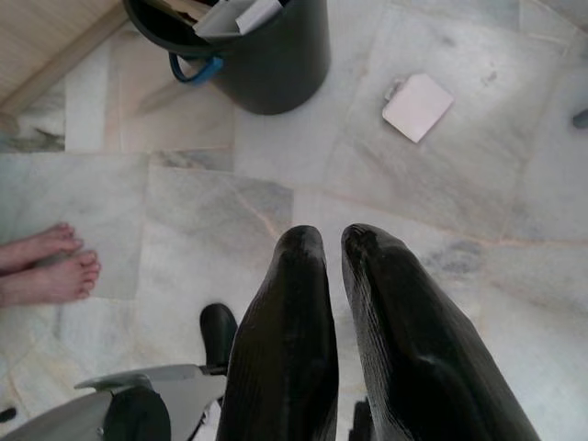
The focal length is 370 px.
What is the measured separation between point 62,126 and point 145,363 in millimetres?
586

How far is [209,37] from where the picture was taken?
18.26 inches

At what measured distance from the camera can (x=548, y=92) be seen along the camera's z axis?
0.634 m

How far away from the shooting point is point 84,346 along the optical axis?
0.787m

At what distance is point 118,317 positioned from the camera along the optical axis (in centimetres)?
77.4

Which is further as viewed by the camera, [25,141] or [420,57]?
[25,141]

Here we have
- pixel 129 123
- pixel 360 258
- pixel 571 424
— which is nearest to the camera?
pixel 360 258

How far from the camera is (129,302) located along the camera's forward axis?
0.772m

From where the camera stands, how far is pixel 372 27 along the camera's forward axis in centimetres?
71.9

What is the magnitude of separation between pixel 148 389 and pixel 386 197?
1.571 ft

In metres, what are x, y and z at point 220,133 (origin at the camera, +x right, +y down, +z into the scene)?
(-0.151, -0.179, 0.771)

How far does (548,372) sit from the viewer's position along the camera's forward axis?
58.5cm

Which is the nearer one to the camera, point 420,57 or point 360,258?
point 360,258

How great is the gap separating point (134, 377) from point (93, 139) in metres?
0.653

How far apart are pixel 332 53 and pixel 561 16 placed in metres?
0.401

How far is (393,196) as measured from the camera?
2.196 feet

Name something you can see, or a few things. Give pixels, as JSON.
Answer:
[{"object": "bin", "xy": [267, 56]}]

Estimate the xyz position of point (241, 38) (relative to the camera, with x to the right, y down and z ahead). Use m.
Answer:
(-0.064, -0.224, 0.457)
